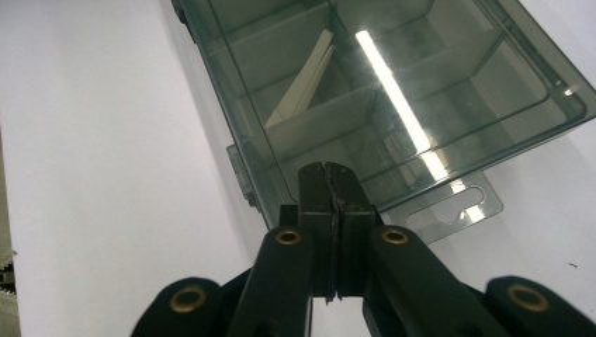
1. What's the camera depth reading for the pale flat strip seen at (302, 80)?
15.2 cm
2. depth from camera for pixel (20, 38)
21.7 cm
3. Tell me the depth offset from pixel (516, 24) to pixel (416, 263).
-6.5 cm
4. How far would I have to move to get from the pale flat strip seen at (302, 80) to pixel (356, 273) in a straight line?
10.3 cm
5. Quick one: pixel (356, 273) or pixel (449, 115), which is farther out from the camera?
Pixel (449, 115)
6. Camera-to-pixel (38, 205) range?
17.9 cm
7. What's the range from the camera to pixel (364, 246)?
7.9 cm
